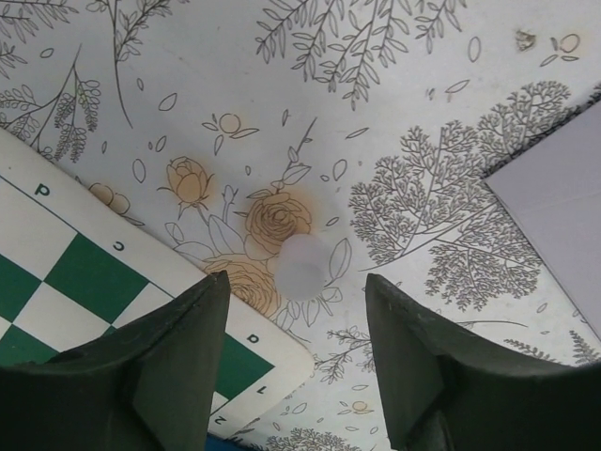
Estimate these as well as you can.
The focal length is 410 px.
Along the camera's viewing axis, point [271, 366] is 20.2 cm out.
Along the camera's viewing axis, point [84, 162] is 15.9 cm out.
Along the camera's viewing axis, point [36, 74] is 14.5 cm out.
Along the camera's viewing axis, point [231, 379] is 20.8 cm out.
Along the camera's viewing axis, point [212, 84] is 14.2 cm out.
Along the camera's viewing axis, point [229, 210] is 16.5 cm out.
